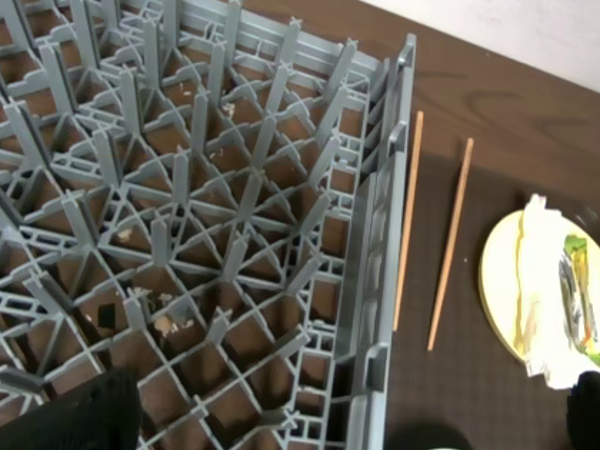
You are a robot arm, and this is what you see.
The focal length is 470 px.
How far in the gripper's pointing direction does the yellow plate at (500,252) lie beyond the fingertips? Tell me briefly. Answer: Around 0.362 m to go.
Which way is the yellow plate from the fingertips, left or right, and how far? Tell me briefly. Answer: Something like 0.153 m right.
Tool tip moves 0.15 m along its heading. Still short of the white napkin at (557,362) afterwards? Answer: Yes.
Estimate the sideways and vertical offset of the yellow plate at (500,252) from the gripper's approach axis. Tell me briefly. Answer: Move the gripper 0.153 m right and 0.167 m down.
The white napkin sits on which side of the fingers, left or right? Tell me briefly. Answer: Right, no doubt.
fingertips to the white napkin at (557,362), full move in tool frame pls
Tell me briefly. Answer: Go 0.187 m right, 0.228 m down and 0.261 m forward.
